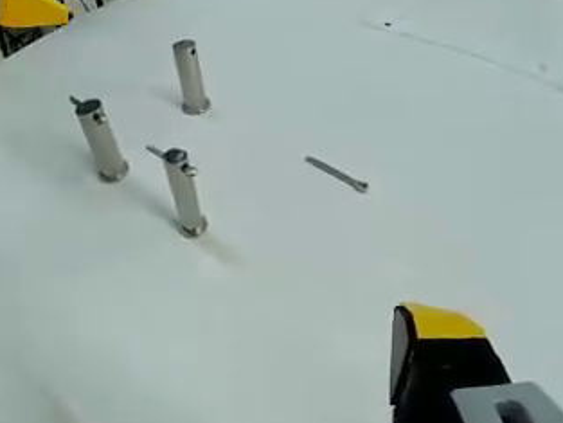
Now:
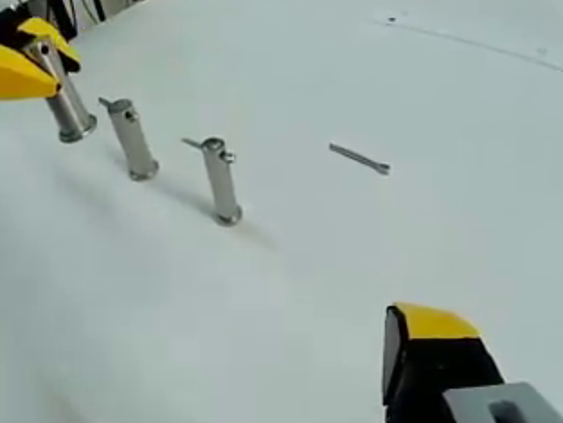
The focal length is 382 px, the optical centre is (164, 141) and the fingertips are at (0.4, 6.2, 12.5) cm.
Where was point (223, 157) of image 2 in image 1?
[185, 170]
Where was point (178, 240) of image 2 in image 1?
[144, 248]
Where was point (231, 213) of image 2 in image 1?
[195, 224]
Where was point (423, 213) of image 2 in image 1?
[399, 236]
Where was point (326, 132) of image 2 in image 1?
[304, 142]
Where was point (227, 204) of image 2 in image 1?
[191, 215]
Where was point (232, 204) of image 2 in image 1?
[197, 215]
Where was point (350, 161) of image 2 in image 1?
[326, 175]
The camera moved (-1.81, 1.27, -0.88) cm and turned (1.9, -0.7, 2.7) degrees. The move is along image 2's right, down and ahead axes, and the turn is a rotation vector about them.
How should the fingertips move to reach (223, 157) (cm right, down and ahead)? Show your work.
Match in image 1: (185, 170)
Lens distortion: small
Corrected for the turn = (185, 170) rotated by (-1.9, 0.7, -2.7) degrees = (191, 182)
Shift in x = 191 - 223 = -32 px
Pixels from centre = 191 - 164 = 27 px
Depth = (focal length × move right - pixels from centre × move ahead) / shift = (382 × (-1.81) - 27 × (-0.88)) / (-32) = (-691.42 - (-23.76)) / (-32) = -667.66 / (-32) = 20.9 cm
Right of the camera = (x - centre x) × depth / focal length = (223 - 164) × 20.9 / 382 = 3.2 cm
Down from the camera = (y - centre y) × depth / focal length = (157 - 141) × 20.9 / 382 = 0.9 cm
Offset = (right, down, depth) - fingertips = (3.2, 0.9, 20.9) - (0.4, 6.2, 12.5) = (2.8, -5.3, 8.4) cm
Would closing now pinch that exact spot? no
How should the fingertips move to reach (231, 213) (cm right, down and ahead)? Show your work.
Match in image 1: (195, 224)
Lens distortion: small
Corrected for the turn = (195, 224) rotated by (-1.9, 0.7, -2.7) degrees = (204, 236)
Shift in x = 204 - 231 = -27 px
Pixels from centre = 204 - 164 = 40 px
Depth = (focal length × move right - pixels from centre × move ahead) / shift = (382 × (-1.81) - 40 × (-0.88)) / (-27) = (-691.42 - (-35.2)) / (-27) = -656.22 / (-27) = 24.3 cm
Right of the camera = (x - centre x) × depth / focal length = (231 - 164) × 24.3 / 382 = 4.3 cm
Down from the camera = (y - centre y) × depth / focal length = (213 - 141) × 24.3 / 382 = 4.6 cm
Offset = (right, down, depth) - fingertips = (4.3, 4.6, 24.3) - (0.4, 6.2, 12.5) = (3.9, -1.6, 11.8) cm
Would closing now pinch that exact spot? no
